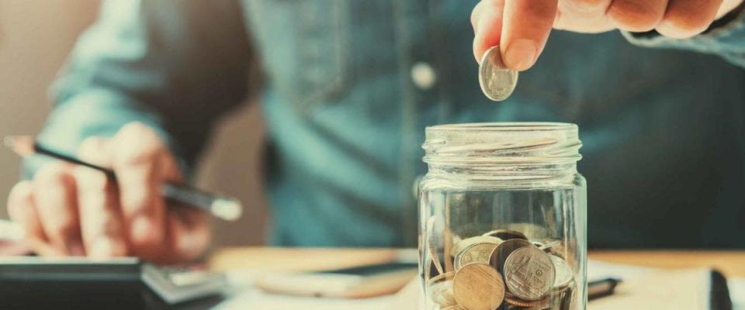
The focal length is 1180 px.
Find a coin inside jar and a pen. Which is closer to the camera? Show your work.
Coin inside jar: pixel (529, 273), depth ≈ 54.4 cm
Pen: pixel (166, 189), depth ≈ 79.6 cm
Compare the depths: 54.4 < 79.6
Answer: coin inside jar
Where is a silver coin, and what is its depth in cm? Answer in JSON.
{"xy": [496, 76], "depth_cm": 56.2}
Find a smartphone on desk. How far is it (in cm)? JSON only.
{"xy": [341, 280], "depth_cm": 67.8}
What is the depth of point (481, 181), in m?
0.571
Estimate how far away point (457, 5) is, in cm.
92.6
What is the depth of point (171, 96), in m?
1.026
